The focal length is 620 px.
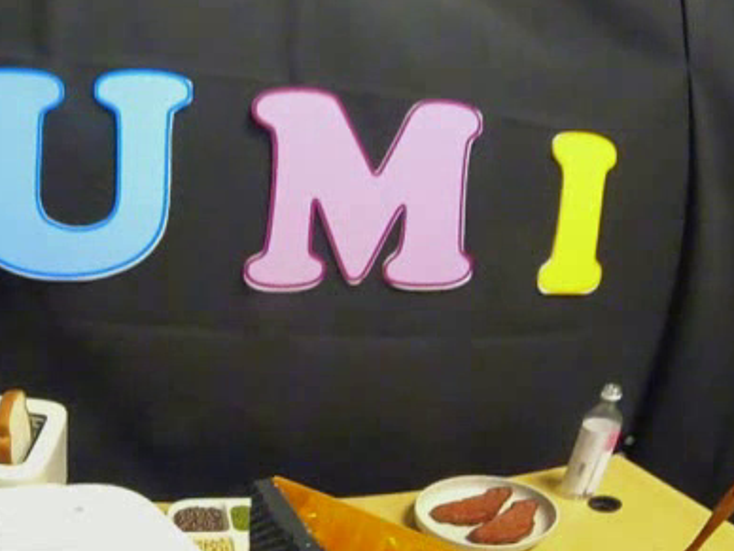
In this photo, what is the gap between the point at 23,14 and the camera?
2.030 ft

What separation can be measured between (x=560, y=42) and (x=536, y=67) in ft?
0.300

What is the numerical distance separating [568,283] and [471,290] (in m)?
0.212

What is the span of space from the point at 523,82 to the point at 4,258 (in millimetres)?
837

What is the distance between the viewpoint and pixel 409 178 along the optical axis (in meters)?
0.872

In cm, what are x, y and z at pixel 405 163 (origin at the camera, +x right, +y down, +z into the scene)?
(6.1, -17.7, 86.6)

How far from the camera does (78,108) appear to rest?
2.207 feet

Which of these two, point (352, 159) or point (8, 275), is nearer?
point (8, 275)

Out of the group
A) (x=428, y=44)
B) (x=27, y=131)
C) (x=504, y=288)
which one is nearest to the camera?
(x=27, y=131)

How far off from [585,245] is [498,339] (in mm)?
247

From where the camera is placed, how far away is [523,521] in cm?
77.9

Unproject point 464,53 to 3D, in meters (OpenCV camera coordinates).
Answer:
(0.173, -0.367, 0.876)

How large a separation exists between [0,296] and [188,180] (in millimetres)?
304

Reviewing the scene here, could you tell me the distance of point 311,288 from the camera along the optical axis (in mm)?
831

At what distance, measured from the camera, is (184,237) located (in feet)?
2.474

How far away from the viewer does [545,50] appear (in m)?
0.942

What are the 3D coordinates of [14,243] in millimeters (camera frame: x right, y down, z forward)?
(-439, -42, 664)

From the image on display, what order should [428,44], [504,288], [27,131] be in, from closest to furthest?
[27,131]
[428,44]
[504,288]

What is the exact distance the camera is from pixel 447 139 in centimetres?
88.7

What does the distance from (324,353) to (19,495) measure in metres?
0.486

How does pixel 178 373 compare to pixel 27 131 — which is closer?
pixel 27 131

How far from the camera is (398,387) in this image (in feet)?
2.982

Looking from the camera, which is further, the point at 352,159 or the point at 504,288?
the point at 504,288
